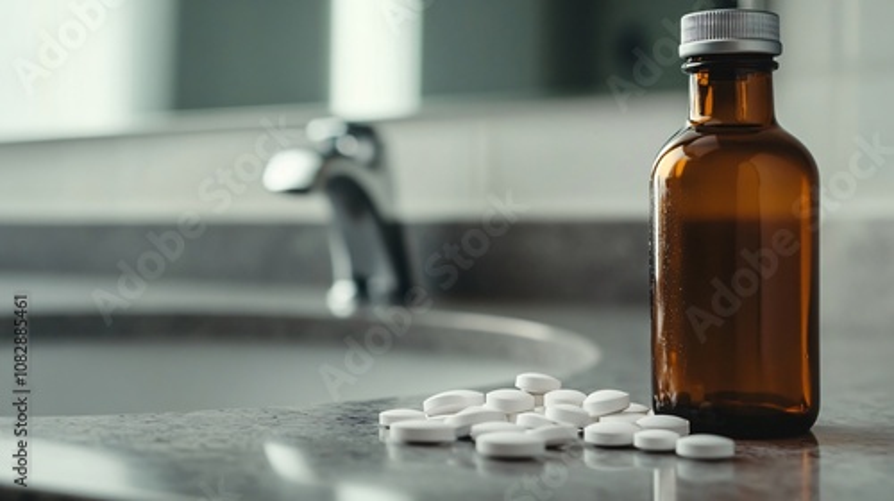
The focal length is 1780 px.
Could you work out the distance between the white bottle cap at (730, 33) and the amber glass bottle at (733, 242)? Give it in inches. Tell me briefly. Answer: Close to 2.3 inches.
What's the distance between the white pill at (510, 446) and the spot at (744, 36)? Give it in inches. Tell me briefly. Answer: Best guess: 5.2 inches.
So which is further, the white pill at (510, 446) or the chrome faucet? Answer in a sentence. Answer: The chrome faucet is farther.
